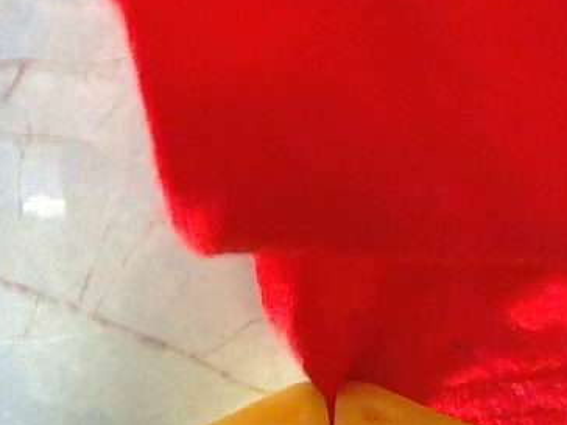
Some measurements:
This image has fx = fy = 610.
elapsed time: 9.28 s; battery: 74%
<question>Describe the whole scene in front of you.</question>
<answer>A large piece of red fabric fills most of the view, with one layer lying over another. At the bottom, two yellow gripper fingers are pinching the edge of the lower layer. On the left is a pale, shiny surface with thin brownish veins, like marble, and a bright reflection.</answer>
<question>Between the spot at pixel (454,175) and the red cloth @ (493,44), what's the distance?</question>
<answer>~1.7cm</answer>
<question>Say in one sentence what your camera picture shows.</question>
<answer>Yellow gripper fingers pinch the edge of a layered red cloth on a pale, veined, glossy surface.</answer>
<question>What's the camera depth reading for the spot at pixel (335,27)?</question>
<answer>~7.2cm</answer>
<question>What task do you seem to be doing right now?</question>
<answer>Gripping fabric, possibly to fold it</answer>
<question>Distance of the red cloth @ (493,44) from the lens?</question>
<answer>~7.3cm</answer>
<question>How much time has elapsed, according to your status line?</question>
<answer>9.28 s</answer>
